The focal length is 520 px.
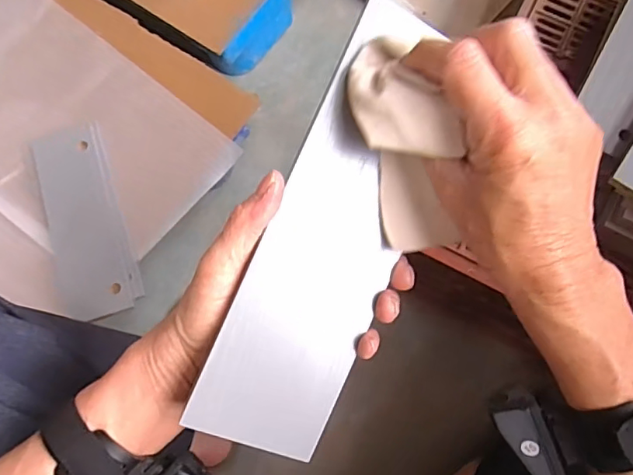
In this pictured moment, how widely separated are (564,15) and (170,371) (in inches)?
25.49

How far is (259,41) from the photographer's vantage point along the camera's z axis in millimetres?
887

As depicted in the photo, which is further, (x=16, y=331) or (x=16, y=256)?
(x=16, y=256)

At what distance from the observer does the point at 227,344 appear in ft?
0.981

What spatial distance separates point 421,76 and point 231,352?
18.2cm

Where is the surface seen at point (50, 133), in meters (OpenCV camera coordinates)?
(-0.357, -0.138, 0.769)

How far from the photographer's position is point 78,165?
29.28 inches

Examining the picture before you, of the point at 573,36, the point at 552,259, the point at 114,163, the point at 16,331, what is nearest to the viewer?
the point at 552,259

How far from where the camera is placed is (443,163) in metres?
0.272

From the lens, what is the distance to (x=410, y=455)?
0.749 m

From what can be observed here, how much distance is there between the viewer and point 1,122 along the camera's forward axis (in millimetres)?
780

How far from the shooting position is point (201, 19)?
86.2 cm

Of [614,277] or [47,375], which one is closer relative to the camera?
[614,277]

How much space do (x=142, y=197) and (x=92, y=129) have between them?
4.97 inches

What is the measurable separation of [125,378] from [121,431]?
32 mm

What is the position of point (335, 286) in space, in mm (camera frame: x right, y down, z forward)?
(12, 31, 318)

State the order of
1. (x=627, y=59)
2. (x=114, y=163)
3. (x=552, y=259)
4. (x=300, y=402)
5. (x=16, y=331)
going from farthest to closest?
1. (x=114, y=163)
2. (x=627, y=59)
3. (x=16, y=331)
4. (x=300, y=402)
5. (x=552, y=259)

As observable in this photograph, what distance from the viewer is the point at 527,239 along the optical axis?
0.816 feet

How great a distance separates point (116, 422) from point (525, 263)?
0.827 ft

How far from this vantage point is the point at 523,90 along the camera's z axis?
241mm

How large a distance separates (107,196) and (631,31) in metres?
0.669

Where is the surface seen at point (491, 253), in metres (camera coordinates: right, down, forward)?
(0.092, 0.009, 0.262)

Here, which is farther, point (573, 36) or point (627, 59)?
point (573, 36)
